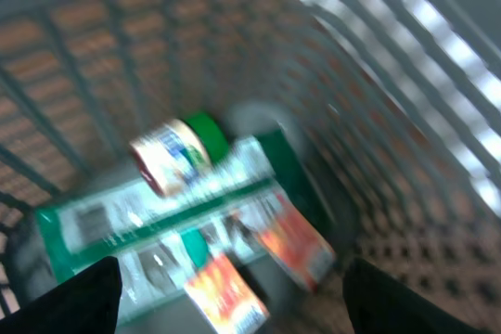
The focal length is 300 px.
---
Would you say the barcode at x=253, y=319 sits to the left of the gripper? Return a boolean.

false

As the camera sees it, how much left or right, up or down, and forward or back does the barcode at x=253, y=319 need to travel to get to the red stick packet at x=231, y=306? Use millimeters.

23 millimeters to the left / 14 millimeters up / 1 millimeter back

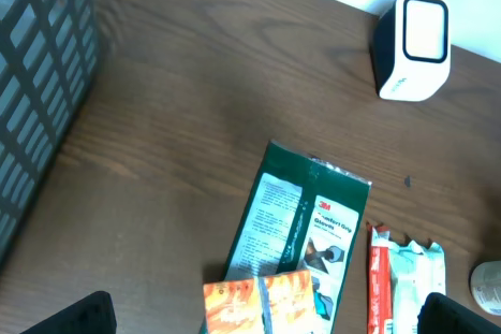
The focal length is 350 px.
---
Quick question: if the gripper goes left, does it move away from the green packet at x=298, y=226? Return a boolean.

true

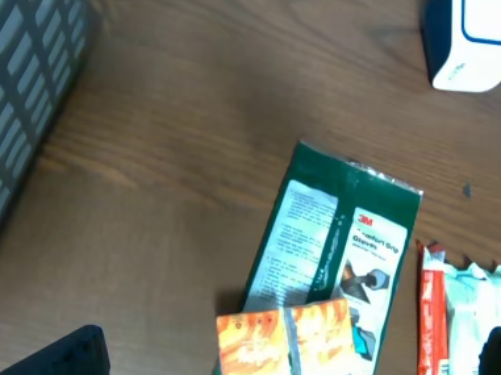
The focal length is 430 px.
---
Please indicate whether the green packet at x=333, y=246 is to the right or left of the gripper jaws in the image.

right

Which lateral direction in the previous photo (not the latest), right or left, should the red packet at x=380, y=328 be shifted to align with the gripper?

left

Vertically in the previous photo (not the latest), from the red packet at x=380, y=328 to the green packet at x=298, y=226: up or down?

up

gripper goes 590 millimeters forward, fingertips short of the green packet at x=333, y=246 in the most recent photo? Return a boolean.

false

